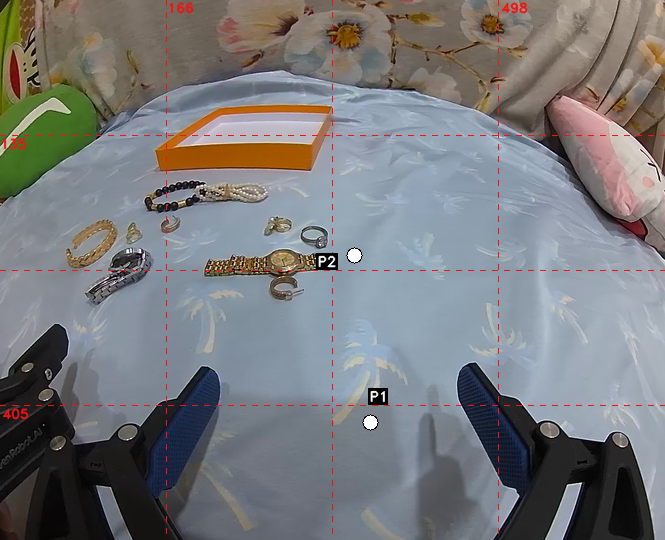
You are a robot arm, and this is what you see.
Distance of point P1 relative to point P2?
approx 11.9 centimetres

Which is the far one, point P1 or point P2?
Point P2 lies farther out.

